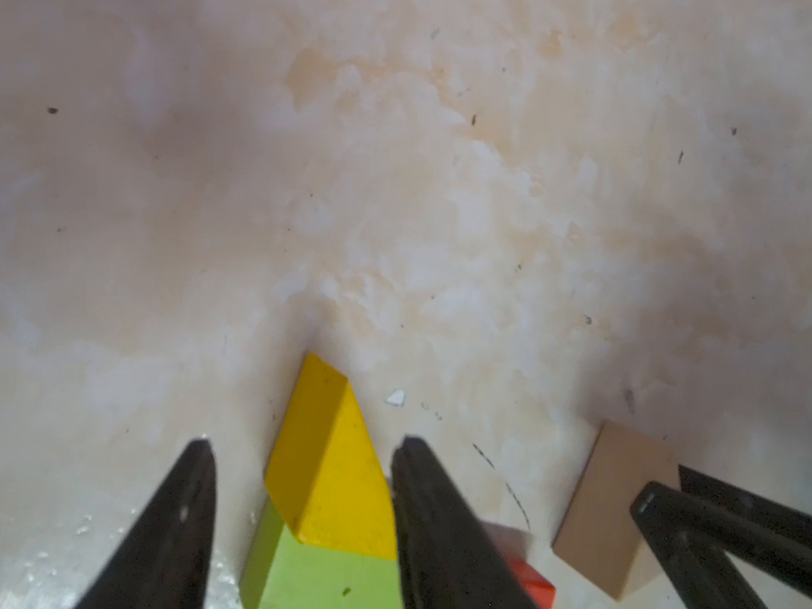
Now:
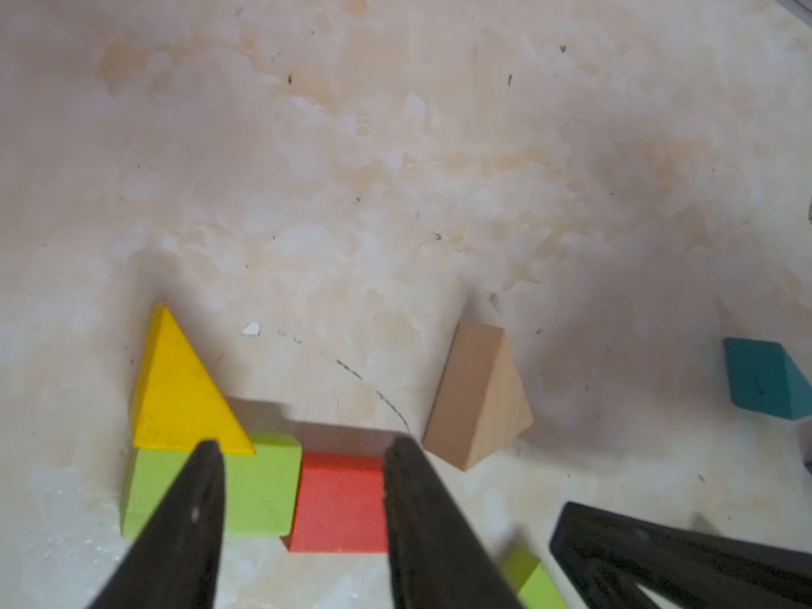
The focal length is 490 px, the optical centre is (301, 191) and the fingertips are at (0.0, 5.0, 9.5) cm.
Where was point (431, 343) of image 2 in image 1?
[564, 437]
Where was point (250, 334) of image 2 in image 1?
[394, 402]
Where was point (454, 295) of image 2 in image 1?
[594, 387]
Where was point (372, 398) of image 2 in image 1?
[500, 490]
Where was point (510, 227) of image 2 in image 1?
[656, 320]
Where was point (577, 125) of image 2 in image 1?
[734, 217]
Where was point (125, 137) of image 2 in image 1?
[302, 159]
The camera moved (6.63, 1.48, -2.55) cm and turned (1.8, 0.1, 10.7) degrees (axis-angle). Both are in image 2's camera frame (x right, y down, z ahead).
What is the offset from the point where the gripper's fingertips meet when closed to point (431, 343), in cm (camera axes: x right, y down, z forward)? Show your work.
Match in image 1: (564, 437)
Lens distortion: small
Without the rotation = (564, 437) rotated by (-1.8, -0.1, -10.7) degrees = (610, 402)
Parallax in x = 610 - 431 = 179 px
Pixels from centre = 610 - 301 = 309 px
Depth = (focal length · move right - pixels from centre · move ahead) / parallax = (490 · 6.63 - 309 · (-2.55)) / 179 = (3248.7 - (-787.95)) / 179 = 4036.65 / 179 = 22.6 cm
Right of the camera ≈ 6.0 cm
Down from the camera ≈ 6.5 cm
Offset = (right, down, depth) - fingertips = (6.0, 6.5, 22.6) - (0.0, 5.0, 9.5) = (6.0, 1.5, 13.1) cm
Between the fingers? no
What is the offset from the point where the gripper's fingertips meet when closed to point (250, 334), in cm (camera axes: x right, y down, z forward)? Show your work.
Match in image 1: (394, 402)
Lens distortion: small
Without the rotation = (394, 402) rotated by (-1.8, -0.1, -10.7) degrees = (434, 399)
Parallax in x = 434 - 250 = 184 px
Pixels from centre = 434 - 301 = 133 px
Depth = (focal length · move right - pixels from centre · move ahead) / parallax = (490 · 6.63 - 133 · (-2.55)) / 184 = (3248.7 - (-339.15)) / 184 = 3587.85 / 184 = 19.5 cm
Right of the camera ≈ -2.0 cm
Down from the camera ≈ 5.3 cm
Offset = (right, down, depth) - fingertips = (-2.0, 5.3, 19.5) - (0.0, 5.0, 9.5) = (-2.0, 0.3, 10.0) cm
Between the fingers? no
